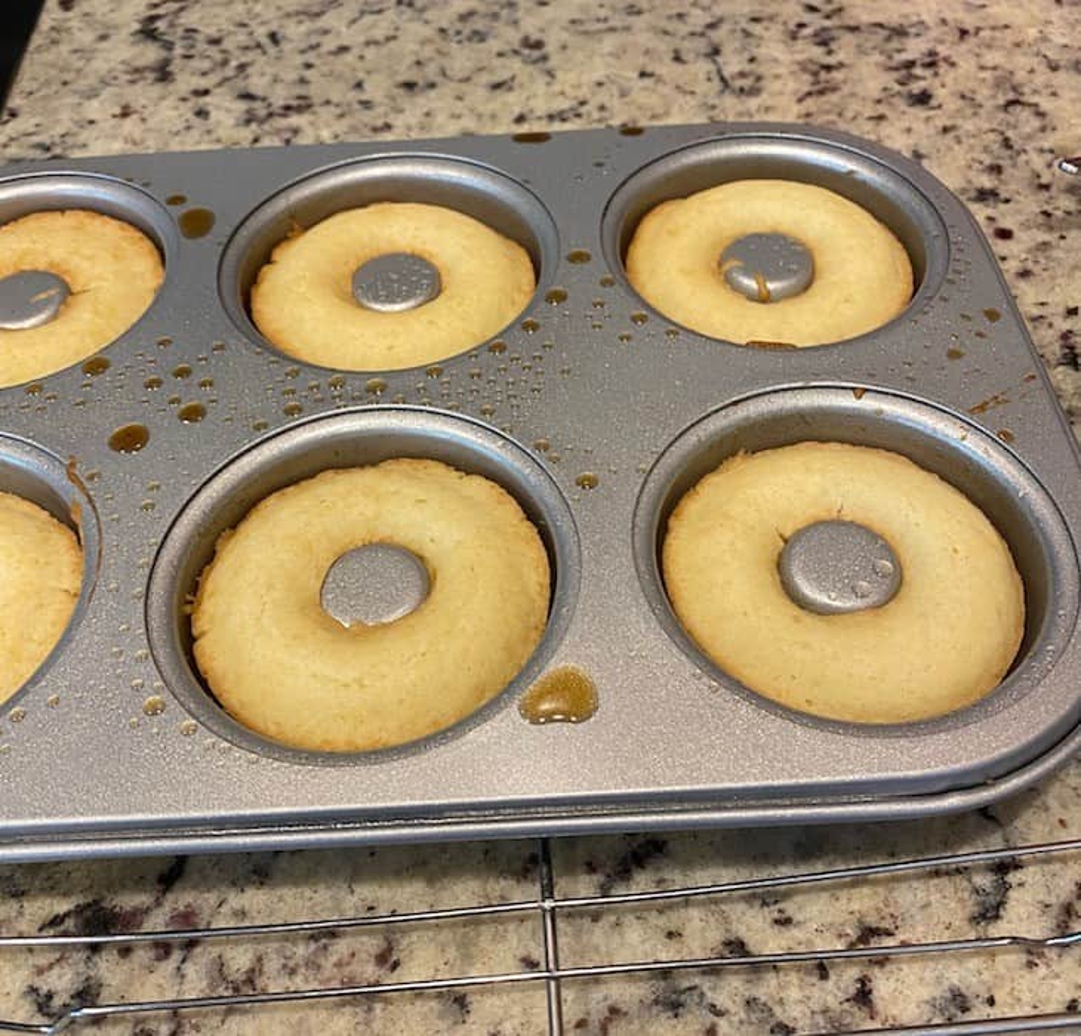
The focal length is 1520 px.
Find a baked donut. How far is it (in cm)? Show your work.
Position in the image: (864, 644)
Edge pixels: (668, 529), (1021, 638)
Span in pixels = √((1021 − 668)² + (638 − 529)²) = 369 px
Physical span ≈ 7.2 cm
Distance = focal length × physical span / span in pixels = 1520 × 7.2 / 369 = 29.7 cm
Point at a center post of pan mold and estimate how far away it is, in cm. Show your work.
Position in the image: (838, 569)
Edge pixels: (778, 561), (901, 574)
Span in pixels = √((901 − 778)² + (574 − 561)²) = 124 px
Physical span ≈ 2.4 cm
Distance = focal length × physical span / span in pixels = 1520 × 2.4 / 124 = 29.4 cm
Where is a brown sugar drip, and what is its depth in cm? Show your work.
Position in the image: (560, 697)
Edge pixels: (519, 709), (596, 688)
Span in pixels = √((596 − 519)² + (709 − 688)²) = 80 px
Physical span ≈ 1.4 cm
Distance = focal length × physical span / span in pixels = 1520 × 1.4 / 80 = 26.6 cm
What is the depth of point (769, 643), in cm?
28.7
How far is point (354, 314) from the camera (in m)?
0.35
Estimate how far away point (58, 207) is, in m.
0.38
